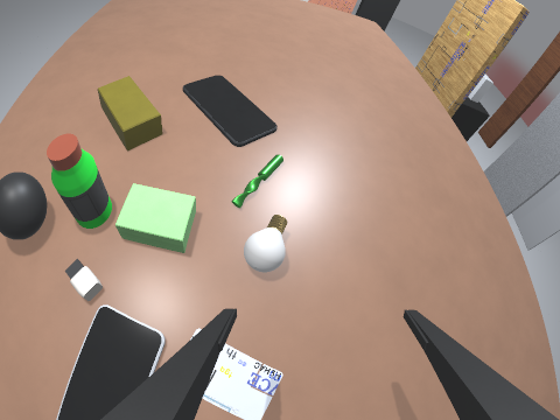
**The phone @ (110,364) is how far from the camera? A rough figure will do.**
18 centimeters

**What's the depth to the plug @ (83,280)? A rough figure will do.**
20 centimeters

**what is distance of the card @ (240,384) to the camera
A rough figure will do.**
21 centimeters

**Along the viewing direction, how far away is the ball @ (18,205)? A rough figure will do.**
18 centimeters

